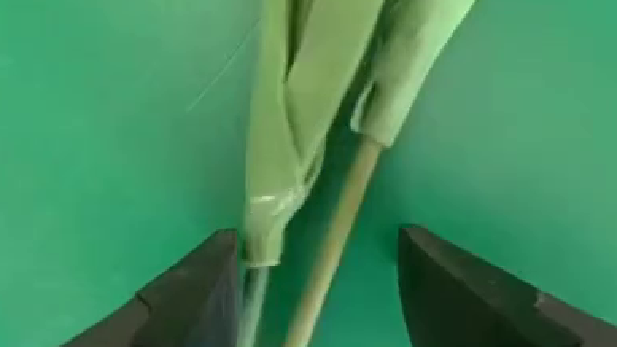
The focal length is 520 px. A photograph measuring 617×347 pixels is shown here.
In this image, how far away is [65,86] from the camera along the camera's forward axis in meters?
0.109

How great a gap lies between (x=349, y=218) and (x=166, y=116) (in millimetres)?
44

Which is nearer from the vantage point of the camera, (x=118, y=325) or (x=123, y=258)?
(x=118, y=325)

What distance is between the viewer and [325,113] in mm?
98

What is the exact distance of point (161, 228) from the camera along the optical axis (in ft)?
0.363

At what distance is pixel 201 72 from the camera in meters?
0.108

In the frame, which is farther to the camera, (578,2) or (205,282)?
(578,2)

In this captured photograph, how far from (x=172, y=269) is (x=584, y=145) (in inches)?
3.25

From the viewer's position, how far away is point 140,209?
111mm

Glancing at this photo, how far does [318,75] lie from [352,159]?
0.066ft

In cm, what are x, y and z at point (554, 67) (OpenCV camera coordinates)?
(4.8, -2.1, 10.6)

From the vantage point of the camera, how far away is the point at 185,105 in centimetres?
10.9

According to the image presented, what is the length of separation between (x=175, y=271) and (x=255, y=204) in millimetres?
26

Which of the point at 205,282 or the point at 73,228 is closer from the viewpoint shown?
the point at 205,282

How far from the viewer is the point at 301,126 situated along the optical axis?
99 mm

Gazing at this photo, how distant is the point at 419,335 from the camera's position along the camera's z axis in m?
0.096

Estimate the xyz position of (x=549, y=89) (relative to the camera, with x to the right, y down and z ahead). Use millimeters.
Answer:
(47, -17, 106)

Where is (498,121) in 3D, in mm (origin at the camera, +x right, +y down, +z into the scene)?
(38, -10, 107)

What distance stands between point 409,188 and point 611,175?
3.9cm

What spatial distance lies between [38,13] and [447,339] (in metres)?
0.105

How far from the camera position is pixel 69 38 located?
0.109 meters
